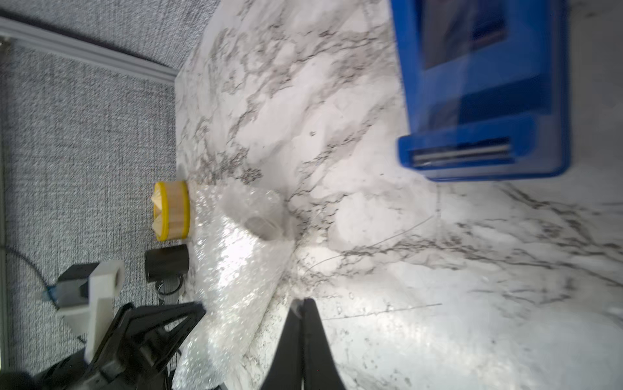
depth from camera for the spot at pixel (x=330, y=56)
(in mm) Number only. 218
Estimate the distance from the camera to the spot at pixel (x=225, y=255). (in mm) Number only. 231
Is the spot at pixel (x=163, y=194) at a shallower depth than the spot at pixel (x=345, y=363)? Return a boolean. False
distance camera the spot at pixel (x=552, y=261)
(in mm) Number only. 109
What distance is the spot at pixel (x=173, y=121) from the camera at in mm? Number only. 772
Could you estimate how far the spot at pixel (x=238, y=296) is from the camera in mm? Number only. 249
